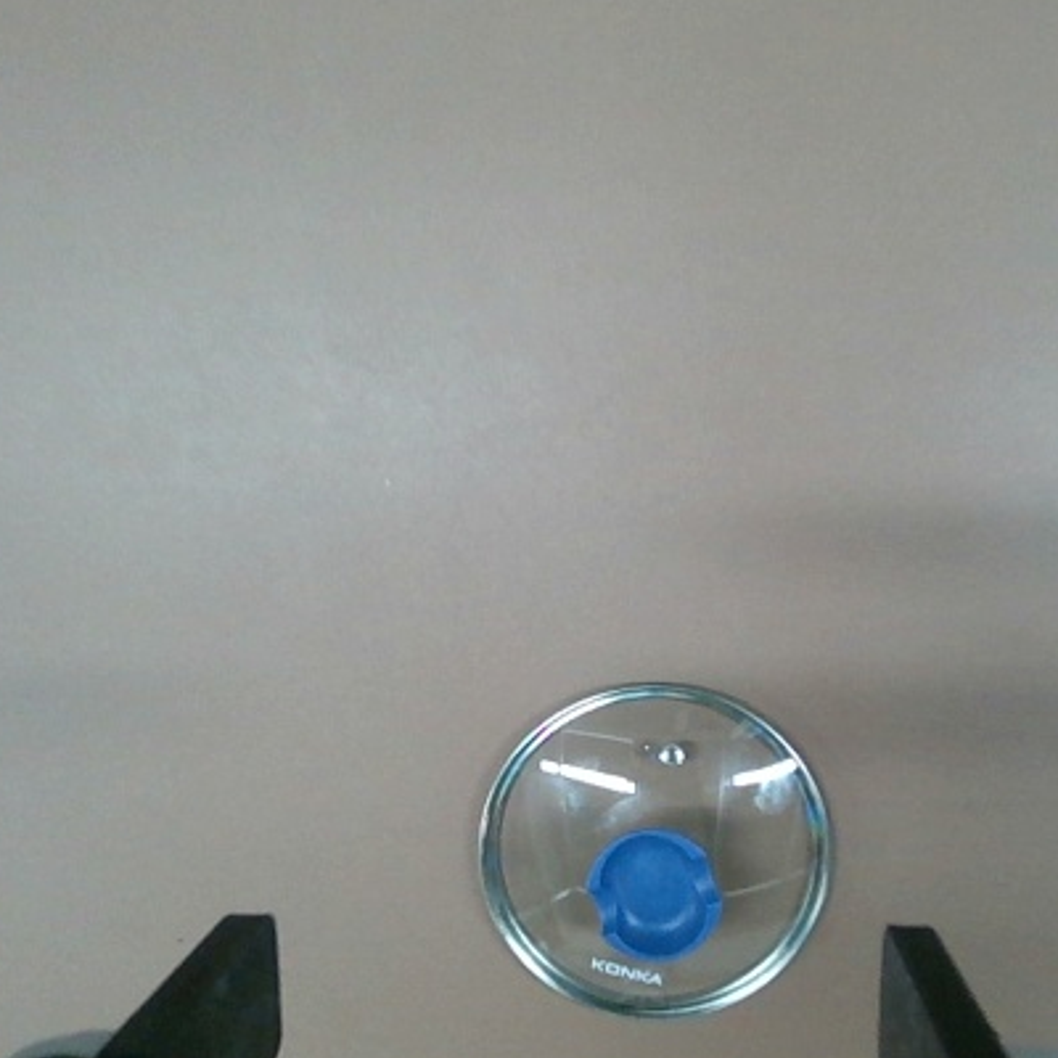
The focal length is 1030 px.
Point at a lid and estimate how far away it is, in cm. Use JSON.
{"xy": [651, 834], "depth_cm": 45.8}
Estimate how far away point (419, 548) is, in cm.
49.0
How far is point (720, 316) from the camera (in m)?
0.476
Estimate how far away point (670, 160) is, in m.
0.467
